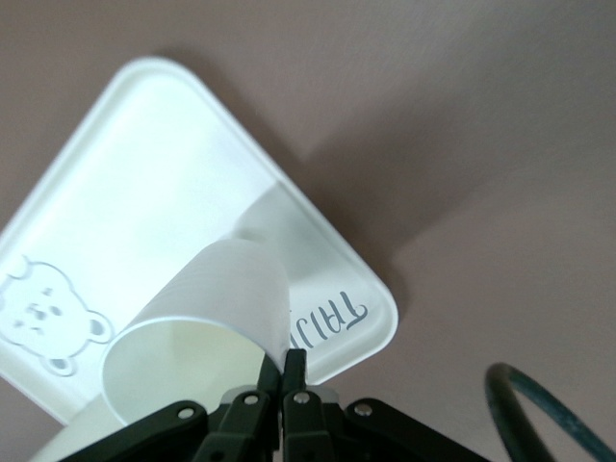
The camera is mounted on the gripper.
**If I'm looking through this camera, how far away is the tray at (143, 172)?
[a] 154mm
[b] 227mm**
b

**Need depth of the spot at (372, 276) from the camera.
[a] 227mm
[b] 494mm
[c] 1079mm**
a

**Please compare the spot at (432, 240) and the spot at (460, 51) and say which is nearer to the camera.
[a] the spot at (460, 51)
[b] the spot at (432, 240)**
a

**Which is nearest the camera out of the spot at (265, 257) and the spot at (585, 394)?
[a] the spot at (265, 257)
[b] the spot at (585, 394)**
a

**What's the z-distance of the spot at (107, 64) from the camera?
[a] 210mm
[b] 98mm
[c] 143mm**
a

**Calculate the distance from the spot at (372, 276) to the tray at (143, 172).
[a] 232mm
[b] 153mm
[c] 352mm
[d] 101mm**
b

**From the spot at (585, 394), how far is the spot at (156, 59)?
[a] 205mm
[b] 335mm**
b

